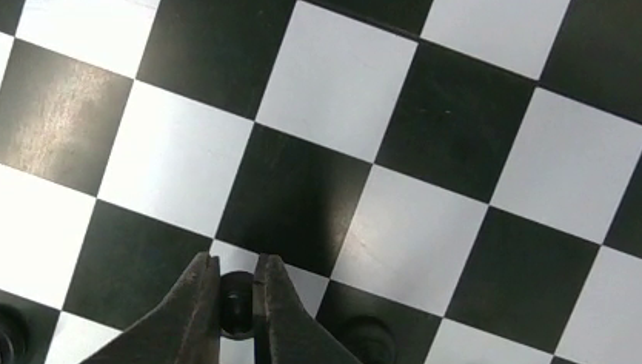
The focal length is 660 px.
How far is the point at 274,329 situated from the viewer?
0.098 m

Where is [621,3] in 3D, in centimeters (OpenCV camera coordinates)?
(7.3, -4.4, 16.9)

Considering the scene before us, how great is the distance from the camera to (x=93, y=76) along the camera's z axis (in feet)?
0.528

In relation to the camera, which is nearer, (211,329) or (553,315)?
(211,329)

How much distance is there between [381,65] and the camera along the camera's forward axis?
166mm

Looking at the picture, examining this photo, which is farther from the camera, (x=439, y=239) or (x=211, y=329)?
(x=439, y=239)

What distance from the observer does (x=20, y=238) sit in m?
0.165

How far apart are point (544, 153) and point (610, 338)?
53 millimetres

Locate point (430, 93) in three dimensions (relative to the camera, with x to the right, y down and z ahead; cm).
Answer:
(2.7, -2.2, 16.8)

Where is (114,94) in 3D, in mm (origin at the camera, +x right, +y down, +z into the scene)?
(-52, -22, 162)

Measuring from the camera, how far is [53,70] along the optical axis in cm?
16.0

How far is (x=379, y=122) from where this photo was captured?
168 millimetres

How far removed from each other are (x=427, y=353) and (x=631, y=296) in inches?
2.18

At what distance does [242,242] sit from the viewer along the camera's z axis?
16.9 cm

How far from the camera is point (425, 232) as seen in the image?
0.566ft

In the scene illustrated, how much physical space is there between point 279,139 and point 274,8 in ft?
0.105

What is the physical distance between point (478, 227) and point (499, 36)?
4.8 centimetres

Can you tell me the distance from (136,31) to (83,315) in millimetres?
74

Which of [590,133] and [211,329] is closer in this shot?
[211,329]

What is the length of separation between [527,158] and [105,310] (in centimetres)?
11.5

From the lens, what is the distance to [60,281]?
0.167 m
